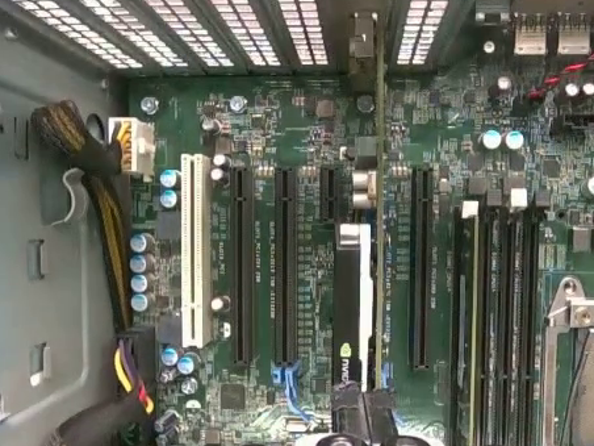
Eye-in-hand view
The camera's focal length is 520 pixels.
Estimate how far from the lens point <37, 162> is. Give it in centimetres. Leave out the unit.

19.4

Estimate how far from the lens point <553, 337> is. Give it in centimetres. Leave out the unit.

22.3

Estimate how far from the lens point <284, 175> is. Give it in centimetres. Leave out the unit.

23.5

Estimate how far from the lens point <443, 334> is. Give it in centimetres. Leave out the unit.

23.0

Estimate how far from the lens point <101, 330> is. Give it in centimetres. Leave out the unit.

23.5

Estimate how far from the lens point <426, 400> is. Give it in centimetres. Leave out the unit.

23.1

